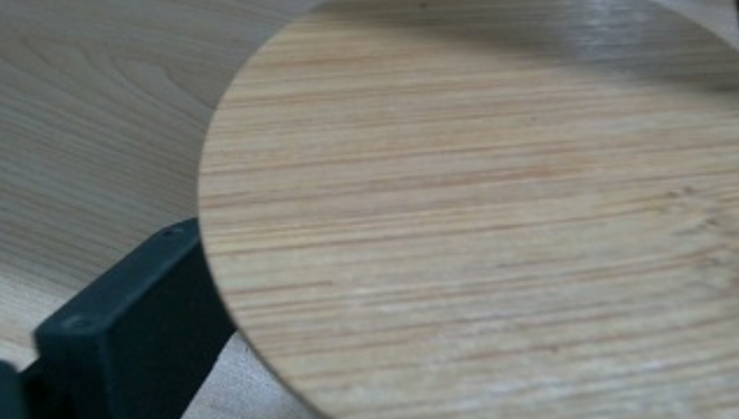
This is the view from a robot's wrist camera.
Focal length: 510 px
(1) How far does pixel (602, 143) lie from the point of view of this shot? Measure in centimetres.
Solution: Depth: 6.7 cm.
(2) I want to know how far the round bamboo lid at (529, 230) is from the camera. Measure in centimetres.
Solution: 6.0 cm.
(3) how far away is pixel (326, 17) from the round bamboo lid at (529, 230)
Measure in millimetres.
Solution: Roughly 49 mm.
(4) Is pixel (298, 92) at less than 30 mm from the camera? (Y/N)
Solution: N
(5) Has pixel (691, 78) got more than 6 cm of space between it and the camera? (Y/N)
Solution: Y
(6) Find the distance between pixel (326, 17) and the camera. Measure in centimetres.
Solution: Roughly 8.4 cm.
